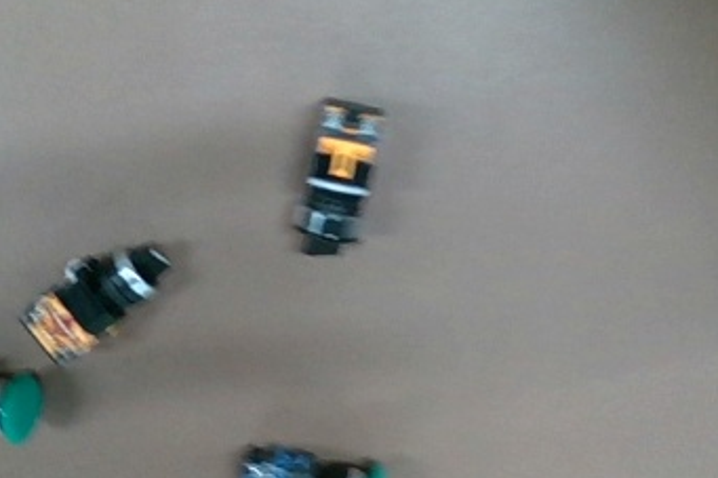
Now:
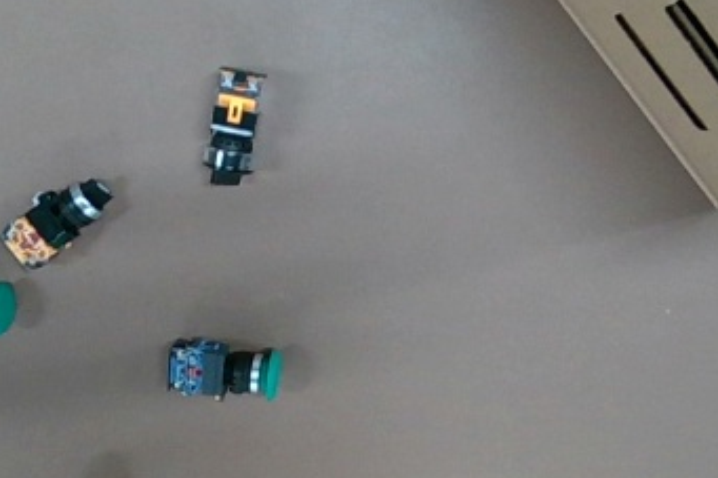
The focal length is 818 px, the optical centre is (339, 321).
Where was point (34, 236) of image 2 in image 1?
[66, 319]
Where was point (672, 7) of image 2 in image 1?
out of view
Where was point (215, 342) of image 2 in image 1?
[298, 451]
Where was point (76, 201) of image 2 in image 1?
[122, 273]
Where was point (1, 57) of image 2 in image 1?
[25, 82]
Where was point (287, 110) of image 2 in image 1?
[407, 156]
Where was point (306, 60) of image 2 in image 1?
[435, 88]
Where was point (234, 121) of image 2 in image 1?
[340, 174]
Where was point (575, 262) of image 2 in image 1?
out of view
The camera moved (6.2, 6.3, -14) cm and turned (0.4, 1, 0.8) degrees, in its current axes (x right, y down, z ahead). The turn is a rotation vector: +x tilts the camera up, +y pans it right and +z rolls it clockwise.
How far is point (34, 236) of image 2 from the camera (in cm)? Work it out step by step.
Same point in image 1: (66, 319)
Lens distortion: small
With the camera's turn undone = (66, 319) rotated by (-0.4, -1, -0.8) degrees = (50, 329)
Disparity in y = 329 − 236 = 93 px
Pixels from centre = 329 − 321 = 8 px
Depth = (focal length × move down − pixels from centre × move ahead) / disparity = (818 × 6.3 − 8 × (-14)) / 93 = (5153.4 − (-112)) / 93 = 5265.4 / 93 = 56.6 cm
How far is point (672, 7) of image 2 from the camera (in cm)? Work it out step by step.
Same point in image 1: out of view, so can't triangulate
Estimated depth ≈ 39.1 cm
